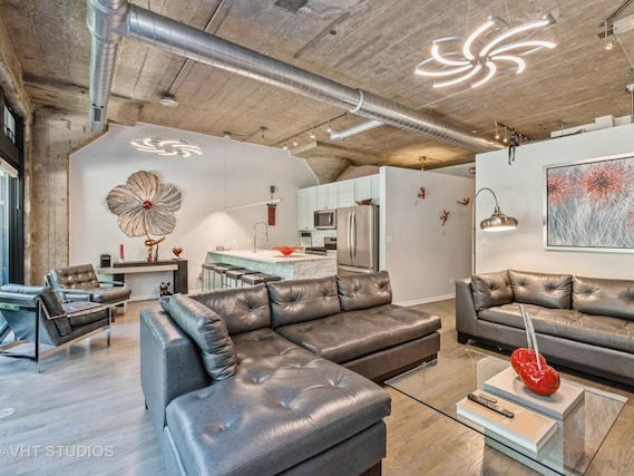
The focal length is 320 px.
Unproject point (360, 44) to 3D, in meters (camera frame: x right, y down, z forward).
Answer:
(0.44, -1.99, 3.31)

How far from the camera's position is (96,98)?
12.8 feet

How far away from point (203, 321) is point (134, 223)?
17.0 ft

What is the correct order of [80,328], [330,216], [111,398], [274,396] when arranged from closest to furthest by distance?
[274,396] < [111,398] < [80,328] < [330,216]

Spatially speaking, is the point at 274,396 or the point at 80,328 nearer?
the point at 274,396

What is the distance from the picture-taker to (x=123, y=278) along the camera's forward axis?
591 cm

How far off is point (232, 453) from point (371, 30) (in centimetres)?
349

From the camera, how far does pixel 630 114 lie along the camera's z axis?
5.12 metres

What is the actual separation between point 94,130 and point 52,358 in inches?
140

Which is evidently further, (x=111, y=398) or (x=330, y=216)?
(x=330, y=216)

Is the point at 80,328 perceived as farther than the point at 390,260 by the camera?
No

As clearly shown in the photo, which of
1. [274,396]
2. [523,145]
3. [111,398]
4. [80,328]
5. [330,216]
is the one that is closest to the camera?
[274,396]

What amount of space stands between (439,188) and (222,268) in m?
4.45

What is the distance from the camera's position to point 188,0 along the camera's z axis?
271cm

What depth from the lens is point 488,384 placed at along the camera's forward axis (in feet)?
6.86

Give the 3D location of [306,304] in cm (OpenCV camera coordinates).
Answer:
(-10, 66, 319)

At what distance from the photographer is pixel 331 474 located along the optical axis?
1546 mm

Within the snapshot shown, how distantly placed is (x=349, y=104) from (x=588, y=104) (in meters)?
3.72

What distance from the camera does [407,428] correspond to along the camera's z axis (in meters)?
2.29

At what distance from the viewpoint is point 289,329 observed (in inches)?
115

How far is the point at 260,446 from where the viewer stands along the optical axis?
4.41ft

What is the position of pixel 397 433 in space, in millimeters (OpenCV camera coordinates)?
(555, 1352, 2241)

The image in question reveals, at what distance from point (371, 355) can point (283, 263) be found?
2.12 m
